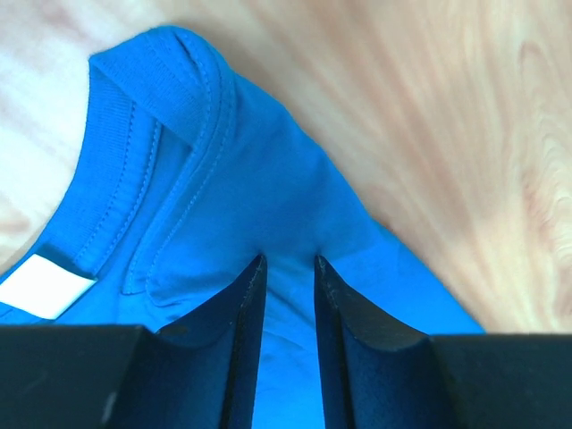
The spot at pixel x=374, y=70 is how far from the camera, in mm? Depth: 124 mm.
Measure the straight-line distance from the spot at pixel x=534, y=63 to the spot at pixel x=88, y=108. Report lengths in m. My estimate is 0.166 m.
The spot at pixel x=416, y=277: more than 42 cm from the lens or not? no
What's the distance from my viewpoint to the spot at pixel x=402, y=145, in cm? The spot at pixel x=402, y=145 sits about 14.1 cm away.
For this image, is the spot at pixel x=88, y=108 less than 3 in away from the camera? no
